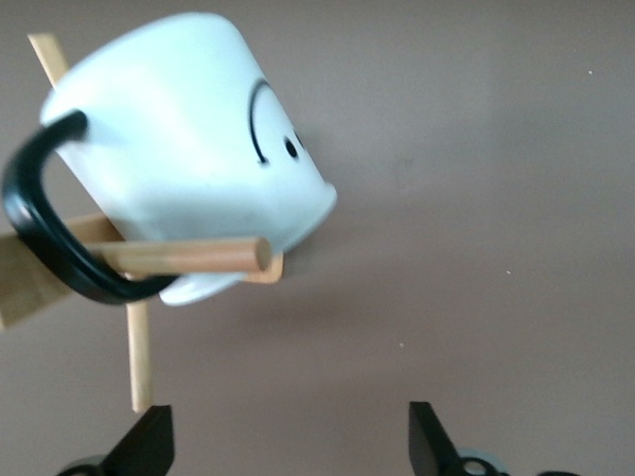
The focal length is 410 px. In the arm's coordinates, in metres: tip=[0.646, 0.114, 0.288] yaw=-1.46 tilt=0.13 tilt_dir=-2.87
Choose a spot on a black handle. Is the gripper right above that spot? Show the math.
Black handle: at (41, 230)
Spot straight below the gripper: (303, 257)
Offset right in the picture ~ -0.065 m
Offset up in the picture ~ 0.081 m
Picture right, in the arm's axes = (cos(yaw), sin(yaw)) = (cos(-1.46), sin(-1.46)) = (0.111, -0.994)
Picture up, in the arm's axes = (-sin(yaw), cos(yaw)) = (0.994, 0.111)
Move = offset right * picture right + offset up * picture up = -0.065 * (0.111, -0.994) + 0.081 * (0.994, 0.111) = (0.073, 0.074) m
Target = tip + move = (0.646, 0.114) + (0.073, 0.074) = (0.719, 0.188) m
Distance to move = sqrt(0.073**2 + 0.074**2) = 0.104 m
Lined up (within 0.02 m)? 0.104 >= 0.02, so no
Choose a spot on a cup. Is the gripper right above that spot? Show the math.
Cup: at (187, 151)
Spot straight below the gripper: (303, 257)
Offset right in the picture ~ -0.032 m
Offset up in the picture ~ 0.102 m
Picture right, in the arm's axes = (cos(yaw), sin(yaw)) = (cos(-1.46), sin(-1.46)) = (0.111, -0.994)
Picture up, in the arm's axes = (-sin(yaw), cos(yaw)) = (0.994, 0.111)
Move = offset right * picture right + offset up * picture up = -0.032 * (0.111, -0.994) + 0.102 * (0.994, 0.111) = (0.098, 0.043) m
Target = tip + move = (0.646, 0.114) + (0.098, 0.043) = (0.744, 0.157) m
Distance to move = sqrt(0.098**2 + 0.043**2) = 0.107 m
Lined up (within 0.02 m)? 0.107 >= 0.02, so no
